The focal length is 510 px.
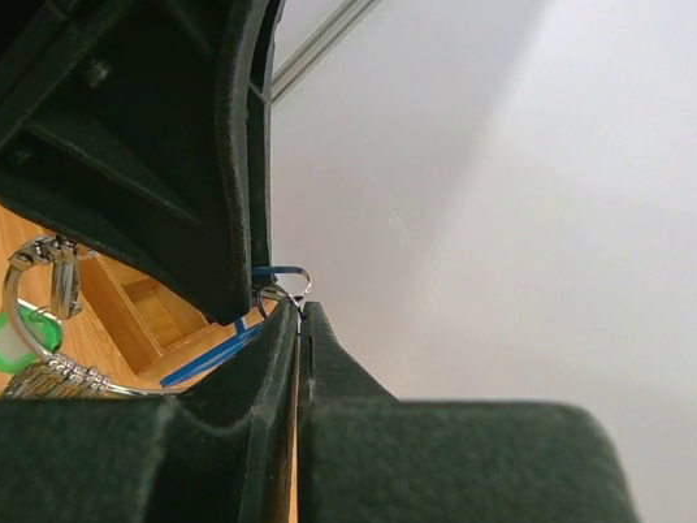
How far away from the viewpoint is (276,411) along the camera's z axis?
73 millimetres

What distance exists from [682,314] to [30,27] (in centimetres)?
65.3

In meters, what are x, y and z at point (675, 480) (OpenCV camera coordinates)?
(0.352, 0.236, 0.566)

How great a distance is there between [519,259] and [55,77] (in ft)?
2.094

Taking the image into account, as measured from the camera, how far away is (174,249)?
13.5 centimetres

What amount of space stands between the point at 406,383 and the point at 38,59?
691 mm

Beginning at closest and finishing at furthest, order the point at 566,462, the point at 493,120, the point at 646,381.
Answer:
the point at 566,462
the point at 646,381
the point at 493,120

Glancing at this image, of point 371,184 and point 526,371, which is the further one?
point 371,184

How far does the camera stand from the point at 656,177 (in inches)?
23.41

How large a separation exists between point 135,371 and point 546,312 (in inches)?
19.39

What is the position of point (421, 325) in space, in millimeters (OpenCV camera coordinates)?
(103, 91, 728)

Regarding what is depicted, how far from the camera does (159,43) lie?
0.099 metres

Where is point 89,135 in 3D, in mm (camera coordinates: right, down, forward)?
(-58, -28, 108)

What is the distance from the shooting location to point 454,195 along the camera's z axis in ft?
2.350

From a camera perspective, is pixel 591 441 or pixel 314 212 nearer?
pixel 591 441

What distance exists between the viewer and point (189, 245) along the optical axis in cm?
13.4

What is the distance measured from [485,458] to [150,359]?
55.1 centimetres

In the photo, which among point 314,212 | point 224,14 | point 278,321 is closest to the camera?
point 224,14

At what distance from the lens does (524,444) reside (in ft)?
0.107

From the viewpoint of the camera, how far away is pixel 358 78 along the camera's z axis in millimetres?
811

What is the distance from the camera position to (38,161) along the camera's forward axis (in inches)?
4.54

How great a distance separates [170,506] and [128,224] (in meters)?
0.109
